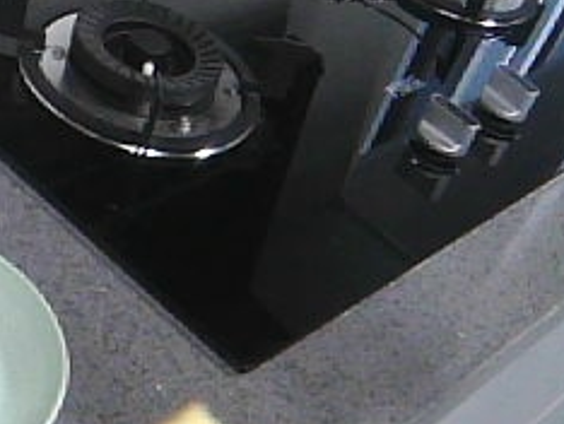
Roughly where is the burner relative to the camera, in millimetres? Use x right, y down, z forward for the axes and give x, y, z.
(-71, -188, 809)

